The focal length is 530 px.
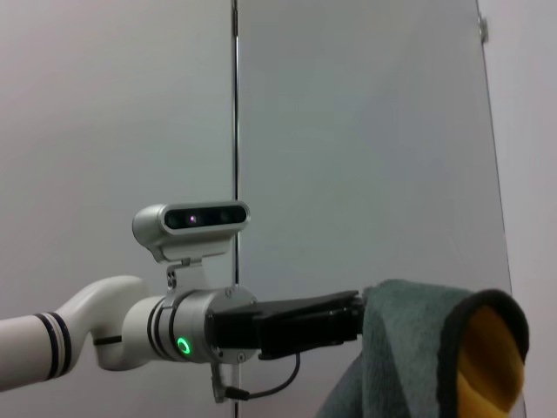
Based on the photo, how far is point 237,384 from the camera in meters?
0.688

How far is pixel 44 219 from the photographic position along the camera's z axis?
717mm

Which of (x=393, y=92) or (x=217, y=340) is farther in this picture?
(x=393, y=92)

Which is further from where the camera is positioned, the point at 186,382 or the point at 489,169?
the point at 489,169

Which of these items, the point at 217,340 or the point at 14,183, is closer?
the point at 217,340

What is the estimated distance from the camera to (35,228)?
0.714 meters

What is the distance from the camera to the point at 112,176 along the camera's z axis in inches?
29.06

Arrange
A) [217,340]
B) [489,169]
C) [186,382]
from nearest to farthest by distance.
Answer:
[217,340] → [186,382] → [489,169]

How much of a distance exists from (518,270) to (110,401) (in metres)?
0.587

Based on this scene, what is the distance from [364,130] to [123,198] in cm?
36.7

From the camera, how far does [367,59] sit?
835 millimetres

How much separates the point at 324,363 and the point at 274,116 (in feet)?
1.185

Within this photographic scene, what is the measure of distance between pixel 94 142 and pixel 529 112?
0.624 m

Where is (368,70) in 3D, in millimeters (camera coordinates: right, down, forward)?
(132, -220, 830)

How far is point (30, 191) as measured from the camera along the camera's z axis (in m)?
0.725

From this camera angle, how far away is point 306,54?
2.696 feet

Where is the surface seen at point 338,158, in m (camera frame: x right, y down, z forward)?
(0.081, -0.079, 0.784)

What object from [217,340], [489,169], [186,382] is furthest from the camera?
[489,169]

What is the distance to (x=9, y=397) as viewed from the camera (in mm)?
668

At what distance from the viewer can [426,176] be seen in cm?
79.6

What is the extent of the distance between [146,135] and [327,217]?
0.285m

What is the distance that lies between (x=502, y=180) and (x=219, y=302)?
0.550 m

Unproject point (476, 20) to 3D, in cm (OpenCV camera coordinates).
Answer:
(32.0, -31.8, 88.8)
